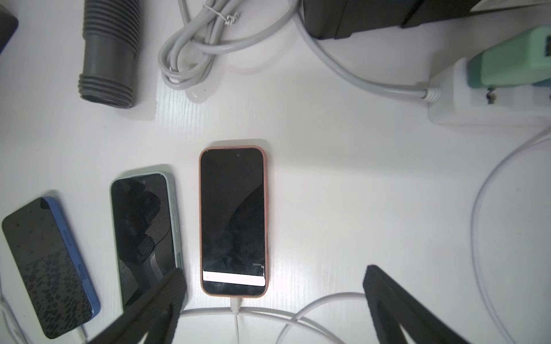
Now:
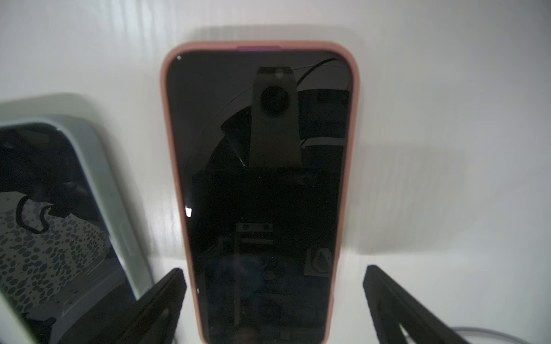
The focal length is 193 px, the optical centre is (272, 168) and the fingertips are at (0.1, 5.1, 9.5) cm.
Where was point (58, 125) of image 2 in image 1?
[162, 173]
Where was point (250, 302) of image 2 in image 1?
[227, 260]
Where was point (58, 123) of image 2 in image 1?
[162, 173]
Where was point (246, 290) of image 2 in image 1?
[225, 252]
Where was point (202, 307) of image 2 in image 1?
[203, 265]
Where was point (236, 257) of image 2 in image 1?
[221, 232]
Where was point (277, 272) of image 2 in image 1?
[239, 241]
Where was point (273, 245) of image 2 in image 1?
[237, 225]
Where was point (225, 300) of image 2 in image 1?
[215, 258]
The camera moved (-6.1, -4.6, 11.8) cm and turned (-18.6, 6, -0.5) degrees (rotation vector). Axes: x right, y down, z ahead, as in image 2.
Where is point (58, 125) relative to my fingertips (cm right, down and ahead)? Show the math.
Same point in image 1: (162, 173)
Lens distortion: small
With the camera's turn undone = (162, 173) rotated by (18.6, -6, 0.5) degrees = (127, 105)
Parallax in x = 127 - 58 = 69 px
Pixels from centre = 127 - 272 = -145 px
Depth = (focal length · move right - pixels from centre · move ahead) / parallax = (193 · (-6.1) - (-145) · 11.8) / 69 = (-1177.3 - (-1711)) / 69 = 533.7 / 69 = 7.7 cm
Right of the camera = (x - centre x) · depth / focal length = (58 - 272) · 7.7 / 193 = -8.5 cm
Down from the camera = (y - centre y) · depth / focal length = (125 - 168) · 7.7 / 193 = -1.7 cm
Offset = (right, down, depth) - fingertips = (-8.5, -1.7, 7.7) - (0.1, 5.1, 9.5) = (-8.6, -6.8, -1.8) cm
Between the fingers? no
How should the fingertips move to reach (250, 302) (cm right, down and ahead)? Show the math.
Same point in image 1: (227, 260)
Lens distortion: small
With the camera's turn undone = (227, 260) rotated by (18.6, -6, 0.5) degrees = (210, 192)
Parallax in y = 192 - 302 = -110 px
Pixels from centre = 192 - 168 = 24 px
Depth = (focal length · move down - pixels from centre · move ahead) / parallax = (193 · (-4.6) - 24 · 11.8) / (-110) = (-887.8 - 283.2) / (-110) = -1171 / (-110) = 10.6 cm
Right of the camera ≈ -1.2 cm
Down from the camera ≈ 6.9 cm
Offset = (right, down, depth) - fingertips = (-1.2, 6.9, 10.6) - (0.1, 5.1, 9.5) = (-1.3, 1.8, 1.1) cm
Between the fingers? no
